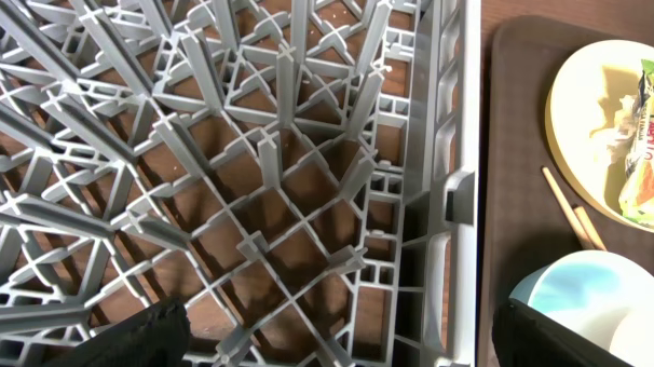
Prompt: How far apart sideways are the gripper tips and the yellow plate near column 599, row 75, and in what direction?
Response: Seen from the wrist camera, the yellow plate is offset from the fingertips by 24.7 cm to the right.

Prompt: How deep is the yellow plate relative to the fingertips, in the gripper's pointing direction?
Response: Along the gripper's pointing direction, the yellow plate lies ahead of the fingertips by 27.4 cm.

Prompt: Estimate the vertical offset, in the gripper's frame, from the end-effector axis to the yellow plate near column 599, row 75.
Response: In the gripper's own frame, the vertical correction needed to align with the yellow plate near column 599, row 75 is 3.0 cm up.

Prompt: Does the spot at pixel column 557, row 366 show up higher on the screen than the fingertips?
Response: No.

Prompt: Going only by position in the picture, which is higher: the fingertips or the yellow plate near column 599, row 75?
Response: In the picture, the yellow plate near column 599, row 75 appears higher than the fingertips.

